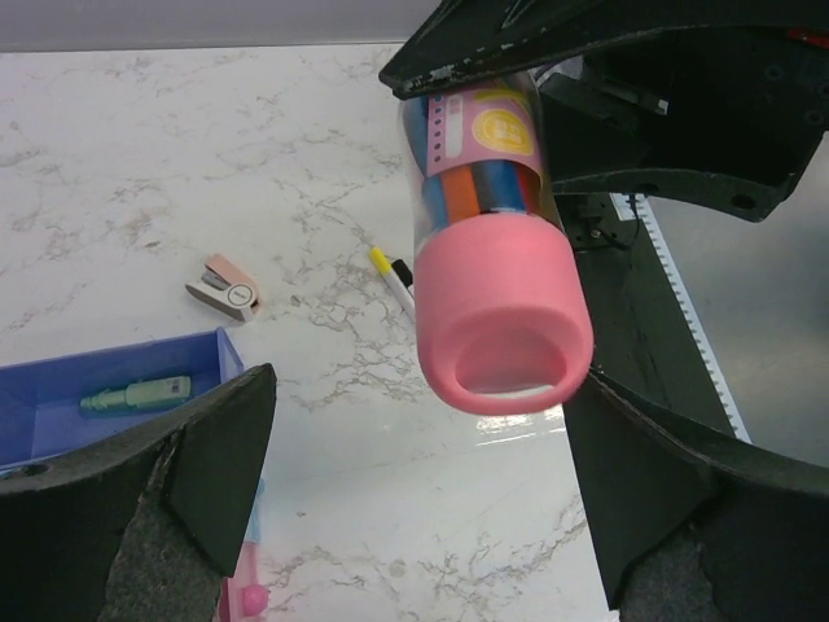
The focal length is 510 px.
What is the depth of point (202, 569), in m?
0.102
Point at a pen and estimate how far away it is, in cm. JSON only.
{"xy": [378, 258], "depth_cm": 49.5}
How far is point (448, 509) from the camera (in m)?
0.411
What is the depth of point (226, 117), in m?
0.564
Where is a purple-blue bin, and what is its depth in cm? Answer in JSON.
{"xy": [42, 391], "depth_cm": 39.3}
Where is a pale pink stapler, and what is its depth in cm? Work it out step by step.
Pixel: (226, 288)
Edges: (203, 272), (254, 311)
Span in pixels = sqrt((254 - 203)^2 + (311 - 272)^2) = 64 px
Actual span: about 5.9 cm
Depth = focal length * actual span / span in pixels = 510 * 5.9 / 64 = 47.0 cm
